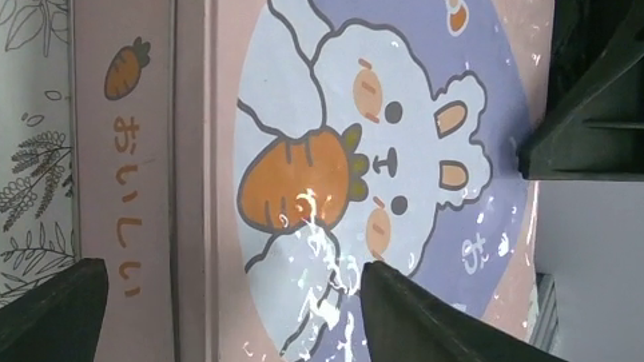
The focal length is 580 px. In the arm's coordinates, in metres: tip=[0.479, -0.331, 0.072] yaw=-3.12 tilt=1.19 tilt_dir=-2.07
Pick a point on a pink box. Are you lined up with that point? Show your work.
Pink box: pixel (311, 22)
Going straight down, the gripper lands at: (234, 266)
Error right in the image ≈ 0.010 m
Error up in the image ≈ 0.065 m
Image right, in the arm's axes = (cos(yaw), sin(yaw)) = (cos(-3.12), sin(-3.12)) = (-1.000, -0.022)
Image up, in the arm's axes = (-sin(yaw), cos(yaw)) = (0.022, -1.000)
Move = error right × image right + error up × image up = 0.010 × (-1.000, -0.022) + 0.065 × (0.022, -1.000) = (-0.009, -0.065) m
Goal = tip + move = (0.479, -0.331) + (-0.009, -0.065) = (0.470, -0.396) m
Distance to move = √((-0.009)² + (-0.065)²) = 0.066 m
Lined up (within 0.02 m)? 0.066 ≥ 0.02, so no
